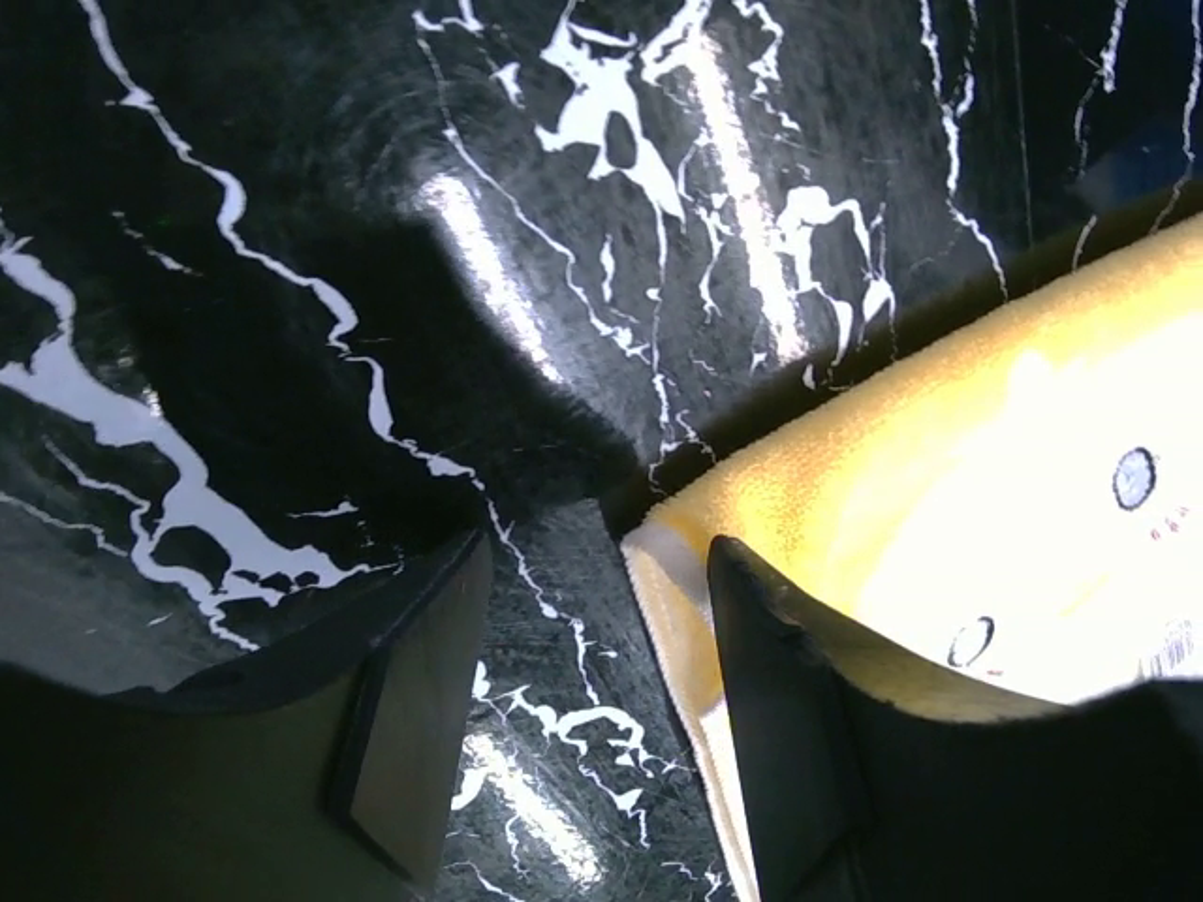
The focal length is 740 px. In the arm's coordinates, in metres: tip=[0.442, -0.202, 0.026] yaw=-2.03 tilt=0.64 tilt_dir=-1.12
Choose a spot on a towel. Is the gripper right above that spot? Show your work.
Towel: pixel (991, 502)
Spot straight below the gripper: (571, 526)
Gap right in the picture ≈ 0.120 m
Gap up in the picture ≈ -0.011 m, ignoring height (the point only appears above the landing spot because of the viewpoint)
Picture right, in the arm's axes = (cos(yaw), sin(yaw)) = (cos(-2.03), sin(-2.03)) = (-0.443, -0.896)
Picture up, in the arm's axes = (-sin(yaw), cos(yaw)) = (0.896, -0.443)
Move = gap right × picture right + gap up × picture up = 0.120 × (-0.443, -0.896) + (-0.011) × (0.896, -0.443) = (-0.063, -0.103) m
Target = tip + move = (0.442, -0.202) + (-0.063, -0.103) = (0.379, -0.305) m
Distance to move = √((-0.063)² + (-0.103)²) = 0.121 m
Lined up (within 0.02 m)? 0.121 ≥ 0.02, so no
